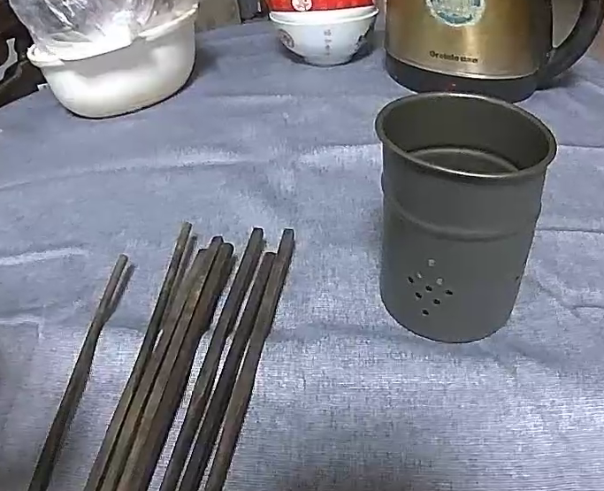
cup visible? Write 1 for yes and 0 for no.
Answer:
1
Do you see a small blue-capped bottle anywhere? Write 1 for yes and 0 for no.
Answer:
0
